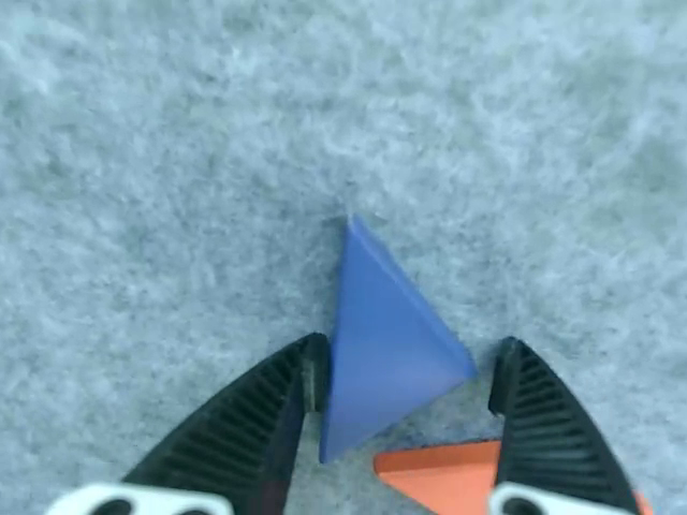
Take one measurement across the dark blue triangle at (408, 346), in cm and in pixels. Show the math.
Actual size ≈ 3.0 cm
Edge pixels: (333, 338), (468, 354)
Apparent size = sqrt((468 - 333)^2 + (354 - 338)^2) = 136 px
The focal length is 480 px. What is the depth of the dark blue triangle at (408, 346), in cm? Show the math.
Depth = focal length * actual size / apparent size = 480 * 3.0 / 136 = 10.6 cm
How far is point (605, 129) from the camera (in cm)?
9.5
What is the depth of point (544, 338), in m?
0.115
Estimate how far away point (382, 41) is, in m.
0.091
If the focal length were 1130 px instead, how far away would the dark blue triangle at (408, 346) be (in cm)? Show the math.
Depth = focal length * actual size / apparent size = 1130 * 3.0 / 136 = 24.9 cm
